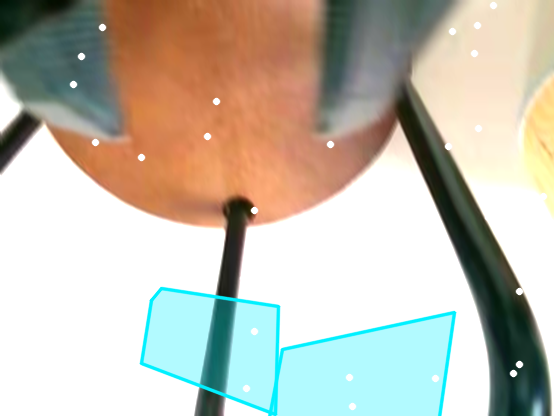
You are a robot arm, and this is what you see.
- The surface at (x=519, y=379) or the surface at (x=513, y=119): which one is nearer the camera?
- That's the surface at (x=519, y=379).
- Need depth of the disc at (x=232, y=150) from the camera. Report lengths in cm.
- It's about 17.3 centimeters away.
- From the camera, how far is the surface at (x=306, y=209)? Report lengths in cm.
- It's about 18.4 centimeters away.
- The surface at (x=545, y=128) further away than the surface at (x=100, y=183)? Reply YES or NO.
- NO
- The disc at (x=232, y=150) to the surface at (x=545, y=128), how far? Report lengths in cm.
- ~8.8 centimeters
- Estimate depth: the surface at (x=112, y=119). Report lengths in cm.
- I'd estimate 9.2 centimeters.
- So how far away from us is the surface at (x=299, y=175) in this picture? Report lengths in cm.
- About 17.7 centimeters from the camera.
